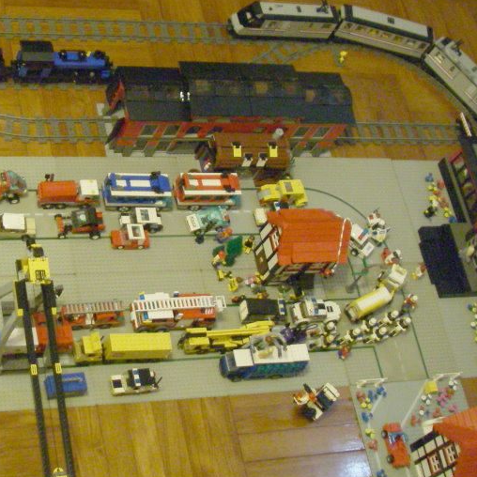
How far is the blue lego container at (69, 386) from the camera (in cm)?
187.1
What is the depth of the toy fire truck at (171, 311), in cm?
198.2
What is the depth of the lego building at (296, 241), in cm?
208.5
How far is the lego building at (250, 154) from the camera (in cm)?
216.7
